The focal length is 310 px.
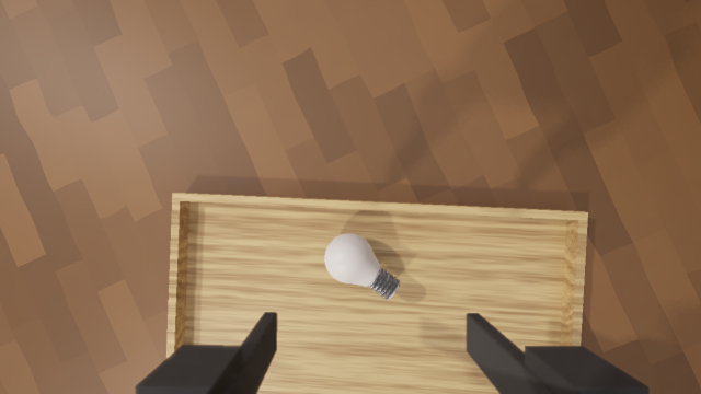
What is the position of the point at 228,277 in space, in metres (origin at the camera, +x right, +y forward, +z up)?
(-0.075, 0.188, -0.049)

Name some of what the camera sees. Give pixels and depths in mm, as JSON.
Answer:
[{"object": "tray", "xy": [352, 321], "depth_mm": 185}, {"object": "bulb", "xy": [358, 265], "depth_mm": 159}]

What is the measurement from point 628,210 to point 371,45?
0.180 m

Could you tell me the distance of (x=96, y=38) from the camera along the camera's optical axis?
19.3 centimetres

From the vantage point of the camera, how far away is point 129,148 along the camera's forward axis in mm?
193

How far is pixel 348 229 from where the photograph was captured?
0.185 meters

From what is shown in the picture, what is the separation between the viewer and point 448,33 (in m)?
0.184

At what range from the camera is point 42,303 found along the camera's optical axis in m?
0.197

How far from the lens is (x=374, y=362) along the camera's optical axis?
0.185m

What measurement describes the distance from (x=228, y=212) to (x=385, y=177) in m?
0.098

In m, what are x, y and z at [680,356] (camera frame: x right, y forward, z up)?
(0.194, 0.180, -0.094)

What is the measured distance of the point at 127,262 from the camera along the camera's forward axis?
0.636ft

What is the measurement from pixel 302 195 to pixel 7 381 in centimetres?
22.7

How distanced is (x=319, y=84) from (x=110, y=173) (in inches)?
5.64

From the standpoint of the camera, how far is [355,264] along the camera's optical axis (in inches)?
6.22
